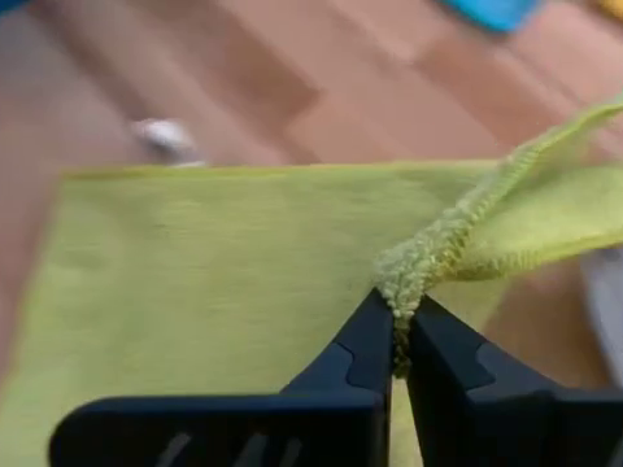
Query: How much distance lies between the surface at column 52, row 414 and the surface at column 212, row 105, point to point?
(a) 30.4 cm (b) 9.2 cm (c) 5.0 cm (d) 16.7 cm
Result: (d) 16.7 cm
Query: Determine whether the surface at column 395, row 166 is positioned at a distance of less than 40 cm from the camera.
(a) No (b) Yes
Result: (b) Yes
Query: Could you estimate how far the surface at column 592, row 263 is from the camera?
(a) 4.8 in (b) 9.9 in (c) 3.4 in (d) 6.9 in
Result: (d) 6.9 in
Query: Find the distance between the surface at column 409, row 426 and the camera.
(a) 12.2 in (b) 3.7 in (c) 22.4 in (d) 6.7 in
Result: (d) 6.7 in
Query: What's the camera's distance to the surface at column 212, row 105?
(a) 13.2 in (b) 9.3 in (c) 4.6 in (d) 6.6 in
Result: (b) 9.3 in
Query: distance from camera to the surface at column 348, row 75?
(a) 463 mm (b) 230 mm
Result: (b) 230 mm
